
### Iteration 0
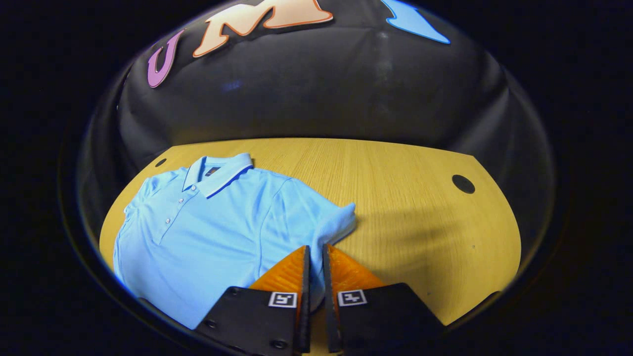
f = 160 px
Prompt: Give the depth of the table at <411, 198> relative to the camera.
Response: 182 millimetres.


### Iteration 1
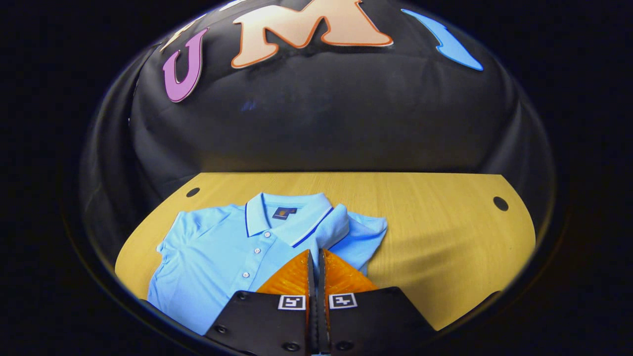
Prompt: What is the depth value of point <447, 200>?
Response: 219 millimetres.

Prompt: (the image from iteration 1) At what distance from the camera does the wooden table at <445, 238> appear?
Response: 159 millimetres.

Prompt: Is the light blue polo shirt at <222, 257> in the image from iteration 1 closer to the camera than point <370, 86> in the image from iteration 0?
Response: Yes.

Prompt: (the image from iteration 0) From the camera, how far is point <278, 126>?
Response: 344 millimetres.

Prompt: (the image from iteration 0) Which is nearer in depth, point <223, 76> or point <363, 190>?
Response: Point <363, 190>.

